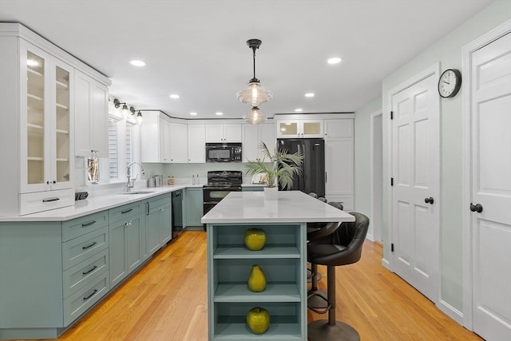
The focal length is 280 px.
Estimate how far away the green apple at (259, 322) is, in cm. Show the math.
Edges: (258, 306), (258, 334)
Actual size ≈ 18.2 cm
Apparent size = 334 − 306 = 28 px
Distance from the camera = focal length × actual size ÷ apparent size = 280 × 18.2 ÷ 28 = 182.0 cm
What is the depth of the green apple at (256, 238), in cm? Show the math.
Edges: (255, 228), (255, 250)
Actual size ≈ 15.2 cm
Apparent size = 250 − 228 = 22 px
Distance from the camera = focal length × actual size ÷ apparent size = 280 × 15.2 ÷ 22 = 193.5 cm
